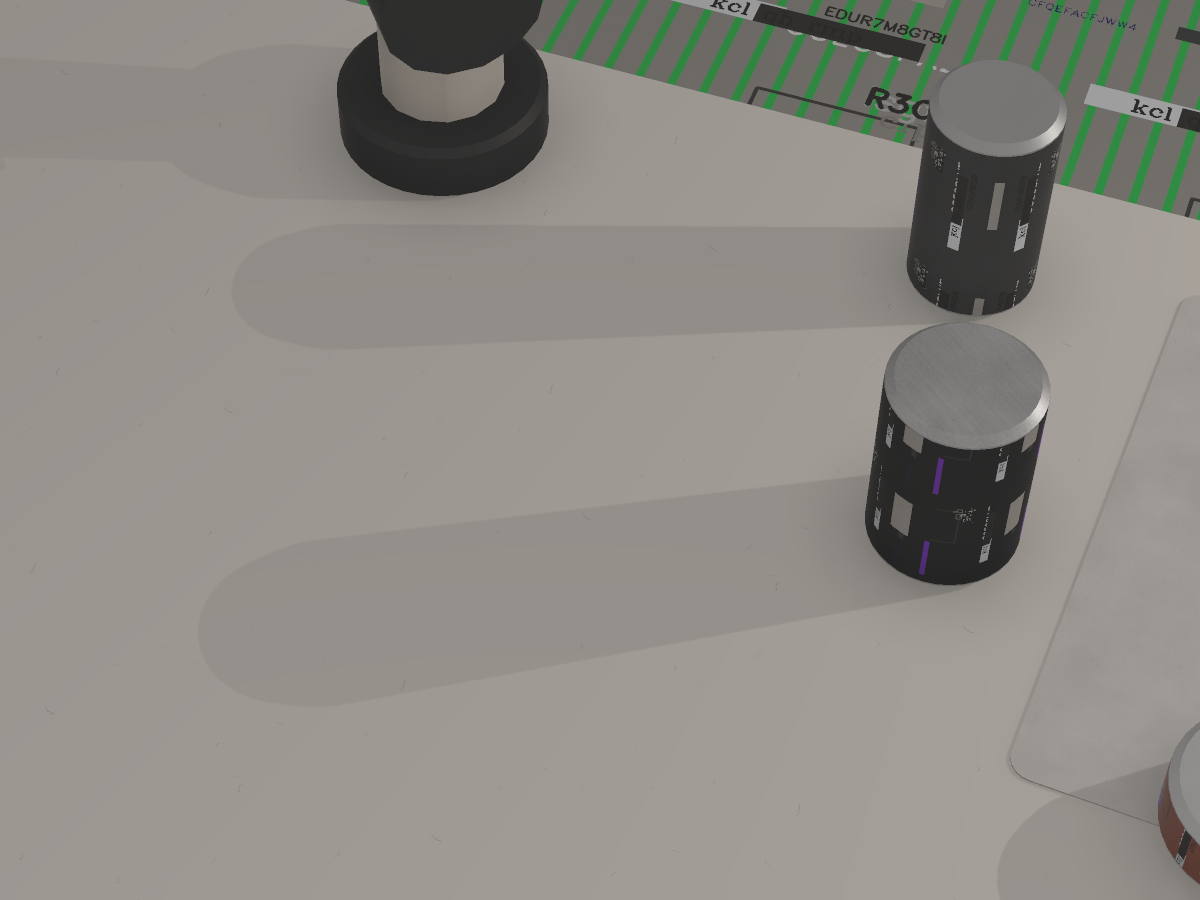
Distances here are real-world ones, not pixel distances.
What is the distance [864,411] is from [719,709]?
19.2 centimetres

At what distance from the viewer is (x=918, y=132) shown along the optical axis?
7.716 feet

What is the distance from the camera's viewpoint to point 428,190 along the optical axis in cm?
138.4

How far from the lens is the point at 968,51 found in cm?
241.9

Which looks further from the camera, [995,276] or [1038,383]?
[995,276]

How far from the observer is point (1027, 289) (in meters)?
1.34

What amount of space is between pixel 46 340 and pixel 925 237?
1.458ft

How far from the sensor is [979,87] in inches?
50.02

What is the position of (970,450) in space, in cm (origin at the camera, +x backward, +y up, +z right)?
(-115.1, 0.0, 16.2)

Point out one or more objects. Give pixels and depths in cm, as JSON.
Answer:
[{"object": "can", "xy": [955, 452], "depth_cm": 115.3}]

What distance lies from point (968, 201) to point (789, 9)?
3.983 ft

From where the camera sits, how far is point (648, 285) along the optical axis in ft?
4.44

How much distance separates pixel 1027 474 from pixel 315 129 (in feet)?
1.50

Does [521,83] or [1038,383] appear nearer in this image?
[1038,383]

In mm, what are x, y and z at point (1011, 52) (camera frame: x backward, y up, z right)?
(-2419, 365, 378)

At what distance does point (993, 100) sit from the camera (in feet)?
4.15

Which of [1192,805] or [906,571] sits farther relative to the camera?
[906,571]

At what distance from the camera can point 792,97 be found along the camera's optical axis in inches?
93.67
